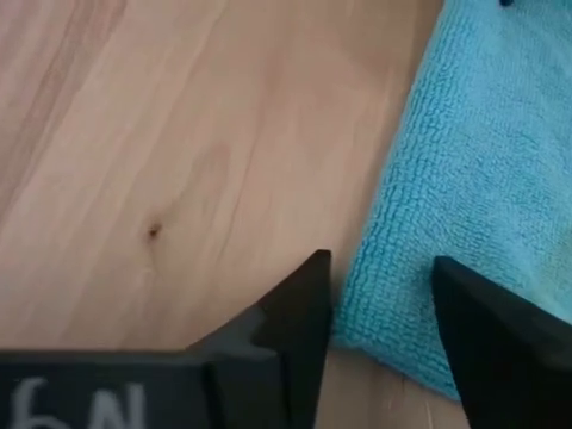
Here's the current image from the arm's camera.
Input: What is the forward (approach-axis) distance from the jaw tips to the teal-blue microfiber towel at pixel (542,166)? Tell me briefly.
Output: The teal-blue microfiber towel: 1.5 in.
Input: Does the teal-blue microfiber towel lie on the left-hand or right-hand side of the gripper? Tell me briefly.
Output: Right!
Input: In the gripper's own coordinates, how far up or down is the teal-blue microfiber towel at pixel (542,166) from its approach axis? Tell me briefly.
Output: Move 0.9 in up.
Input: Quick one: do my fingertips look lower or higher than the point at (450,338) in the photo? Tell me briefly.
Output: In the photo, the fingertips appear higher than the point at (450,338).
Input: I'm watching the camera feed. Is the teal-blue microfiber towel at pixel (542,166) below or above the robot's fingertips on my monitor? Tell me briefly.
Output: The teal-blue microfiber towel at pixel (542,166) appears above the robot's fingertips in the shot.
